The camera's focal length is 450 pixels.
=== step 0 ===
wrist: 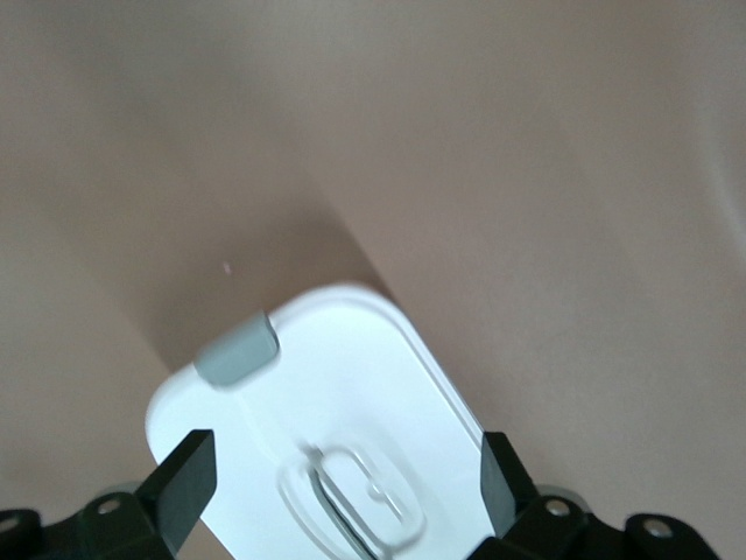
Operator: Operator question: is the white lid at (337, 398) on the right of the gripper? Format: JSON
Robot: {"answer": false}
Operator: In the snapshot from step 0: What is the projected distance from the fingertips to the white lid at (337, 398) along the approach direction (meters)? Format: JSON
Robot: {"answer_m": 0.170}
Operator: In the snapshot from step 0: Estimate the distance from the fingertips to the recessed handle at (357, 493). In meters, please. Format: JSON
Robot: {"answer_m": 0.225}
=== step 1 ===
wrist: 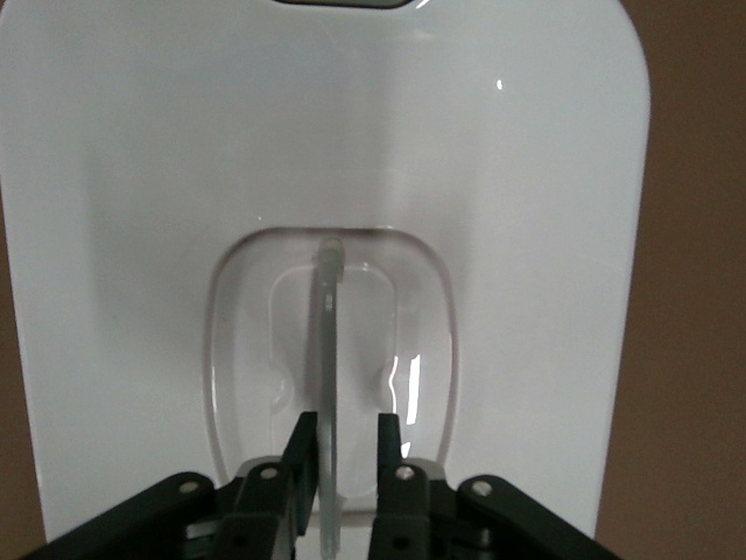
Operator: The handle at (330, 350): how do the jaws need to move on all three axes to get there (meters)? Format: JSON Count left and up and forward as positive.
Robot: {"left_m": 0.007, "up_m": 0.038, "forward_m": 0.006}
